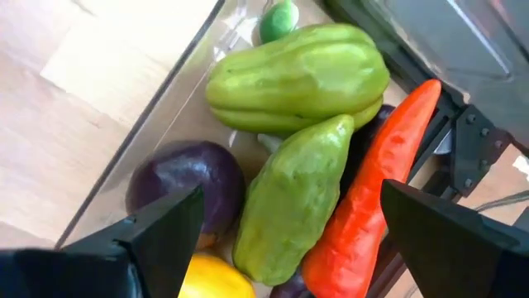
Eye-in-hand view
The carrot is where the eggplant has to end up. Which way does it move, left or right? right
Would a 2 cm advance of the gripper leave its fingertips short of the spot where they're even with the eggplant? yes
